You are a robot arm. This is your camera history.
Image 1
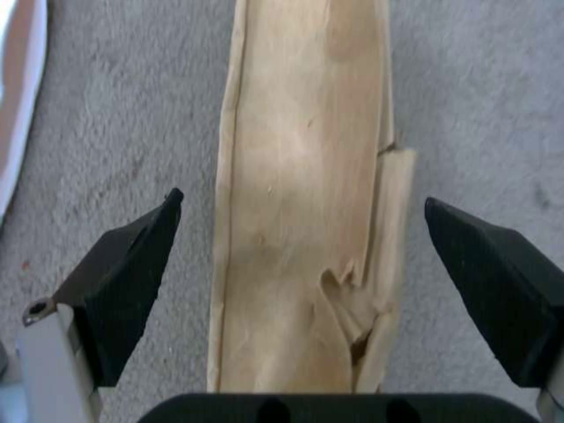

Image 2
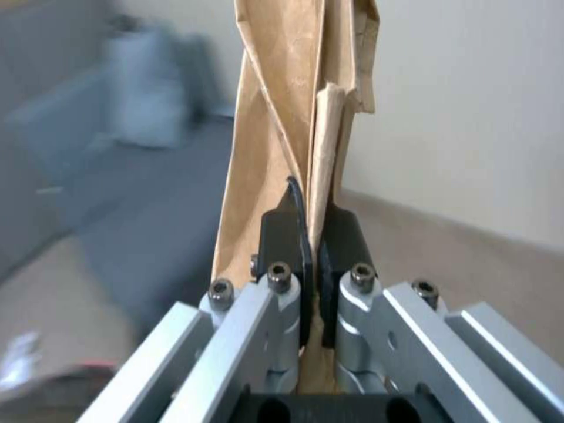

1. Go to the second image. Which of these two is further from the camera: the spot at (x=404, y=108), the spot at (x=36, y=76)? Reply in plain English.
the spot at (x=36, y=76)
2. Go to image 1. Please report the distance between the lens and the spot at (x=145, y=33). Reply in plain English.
Estimated at 16.1 cm.
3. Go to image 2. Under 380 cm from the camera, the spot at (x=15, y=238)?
Yes
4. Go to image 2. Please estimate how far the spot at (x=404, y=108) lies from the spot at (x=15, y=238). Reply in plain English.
Roughly 206.1 cm.
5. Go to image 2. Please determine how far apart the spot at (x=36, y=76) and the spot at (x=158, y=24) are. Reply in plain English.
Roughly 73.1 cm in a straight line.
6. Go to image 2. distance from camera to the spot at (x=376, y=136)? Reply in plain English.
Around 99.1 cm.
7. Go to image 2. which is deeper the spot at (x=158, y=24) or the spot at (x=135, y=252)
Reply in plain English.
The spot at (x=158, y=24), I'd say.
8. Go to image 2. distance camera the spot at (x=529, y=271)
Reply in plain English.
I'd say 76.0 cm.
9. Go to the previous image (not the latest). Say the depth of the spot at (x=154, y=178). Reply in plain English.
15.4 cm.
